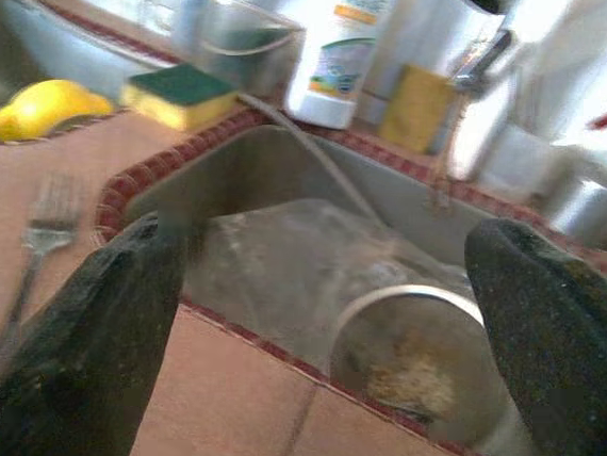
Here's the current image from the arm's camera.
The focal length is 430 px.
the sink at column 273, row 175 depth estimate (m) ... 0.491
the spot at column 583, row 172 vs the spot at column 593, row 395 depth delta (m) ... 0.376
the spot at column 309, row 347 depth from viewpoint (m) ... 0.386
